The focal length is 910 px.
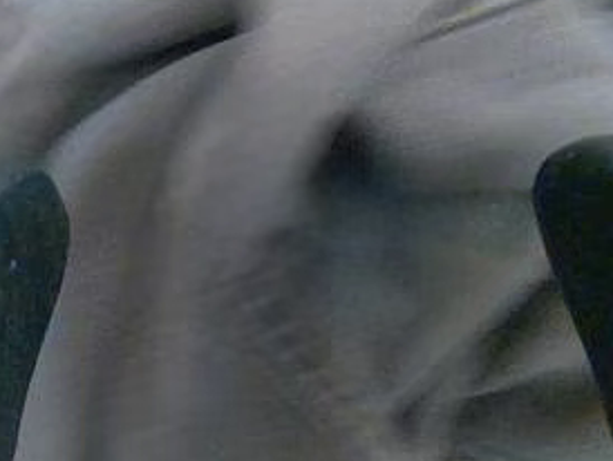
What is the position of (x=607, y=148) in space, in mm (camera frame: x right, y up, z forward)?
(30, 8, 94)

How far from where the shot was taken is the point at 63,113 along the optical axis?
13.3cm

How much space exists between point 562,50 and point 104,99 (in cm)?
6.7

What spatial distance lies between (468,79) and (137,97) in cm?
4.7

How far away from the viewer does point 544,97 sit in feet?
0.41

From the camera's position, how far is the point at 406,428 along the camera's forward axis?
0.12 m

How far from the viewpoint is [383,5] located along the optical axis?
11.9 cm

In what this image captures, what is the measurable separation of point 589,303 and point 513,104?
0.114ft

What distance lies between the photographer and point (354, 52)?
0.377ft

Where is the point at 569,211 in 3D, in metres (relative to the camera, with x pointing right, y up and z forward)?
(0.028, 0.002, 0.100)

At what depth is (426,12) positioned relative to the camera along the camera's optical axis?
0.12 meters

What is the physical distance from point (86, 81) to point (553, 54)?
68 millimetres

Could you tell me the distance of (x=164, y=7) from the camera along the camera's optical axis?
12.7 centimetres

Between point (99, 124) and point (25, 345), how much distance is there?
0.170 feet

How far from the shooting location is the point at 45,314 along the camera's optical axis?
0.09 meters

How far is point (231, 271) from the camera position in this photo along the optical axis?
0.12 metres

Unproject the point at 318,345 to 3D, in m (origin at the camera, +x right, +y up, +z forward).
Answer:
(0.001, -0.015, 0.122)
